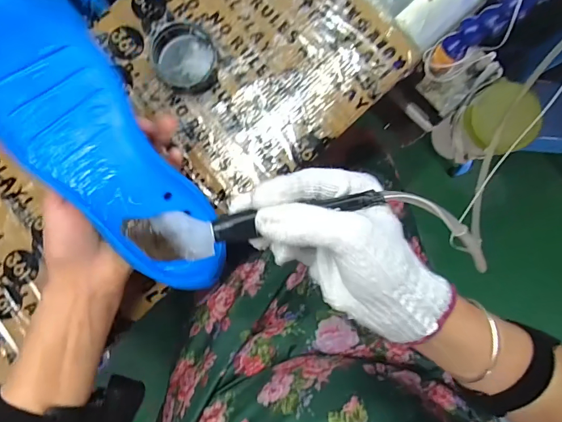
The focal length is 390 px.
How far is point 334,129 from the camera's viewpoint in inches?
15.11

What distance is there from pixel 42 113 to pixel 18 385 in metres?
0.20

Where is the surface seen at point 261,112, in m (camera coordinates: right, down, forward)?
(-0.019, -0.097, 0.382)

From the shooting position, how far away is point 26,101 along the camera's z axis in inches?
10.58

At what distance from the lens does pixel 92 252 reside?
11.92 inches

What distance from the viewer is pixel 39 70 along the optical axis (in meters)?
0.27

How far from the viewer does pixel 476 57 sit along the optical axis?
426 mm

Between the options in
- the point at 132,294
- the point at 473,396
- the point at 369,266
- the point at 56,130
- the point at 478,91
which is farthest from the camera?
the point at 478,91

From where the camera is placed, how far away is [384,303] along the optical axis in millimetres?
258

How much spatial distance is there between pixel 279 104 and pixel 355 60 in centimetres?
8.7

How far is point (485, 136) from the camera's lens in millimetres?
419

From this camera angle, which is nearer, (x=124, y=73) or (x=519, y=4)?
(x=519, y=4)

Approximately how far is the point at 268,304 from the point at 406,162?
79.1 centimetres

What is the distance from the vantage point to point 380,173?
22.25 inches

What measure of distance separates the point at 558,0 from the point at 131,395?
868 mm

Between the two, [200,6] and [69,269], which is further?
[200,6]

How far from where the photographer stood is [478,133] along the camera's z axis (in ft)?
1.39

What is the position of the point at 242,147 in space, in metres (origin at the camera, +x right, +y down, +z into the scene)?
(-0.037, -0.062, 0.381)

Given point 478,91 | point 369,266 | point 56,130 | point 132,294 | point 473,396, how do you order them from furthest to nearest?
1. point 478,91
2. point 132,294
3. point 473,396
4. point 56,130
5. point 369,266

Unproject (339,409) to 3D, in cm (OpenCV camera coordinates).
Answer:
(5.1, 17.0, 33.9)

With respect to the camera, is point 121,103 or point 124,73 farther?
point 124,73

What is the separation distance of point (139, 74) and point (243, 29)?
0.11 metres

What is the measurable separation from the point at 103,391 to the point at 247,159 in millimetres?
244
